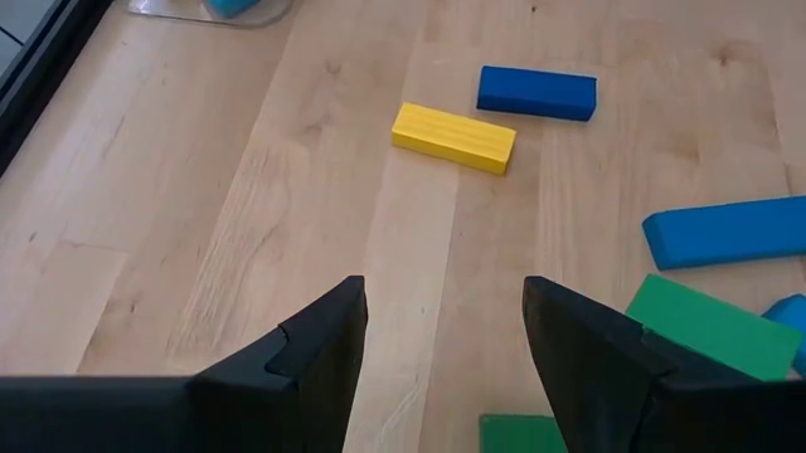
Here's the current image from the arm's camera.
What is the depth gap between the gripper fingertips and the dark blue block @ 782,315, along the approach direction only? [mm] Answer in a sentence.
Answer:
The along-axis distance from the fingertips to the dark blue block @ 782,315 works out to 72 mm.
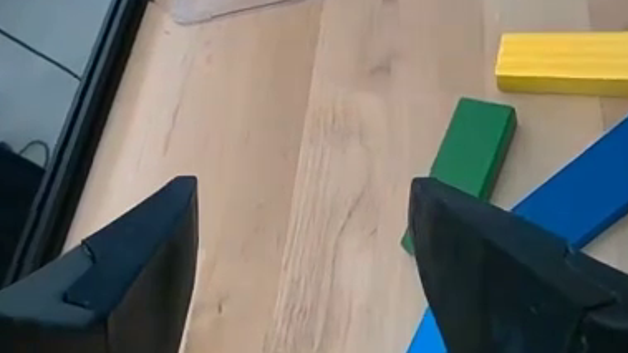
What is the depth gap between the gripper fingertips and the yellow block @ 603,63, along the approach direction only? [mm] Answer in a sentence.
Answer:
The along-axis distance from the fingertips to the yellow block @ 603,63 works out to 119 mm.
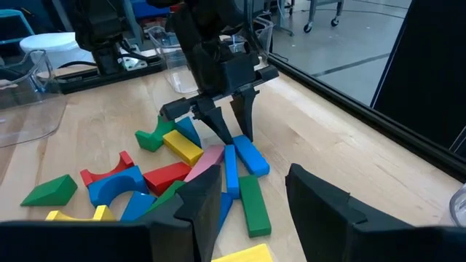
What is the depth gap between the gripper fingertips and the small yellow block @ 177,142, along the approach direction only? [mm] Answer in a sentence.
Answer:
The along-axis distance from the fingertips to the small yellow block @ 177,142 works out to 230 mm.
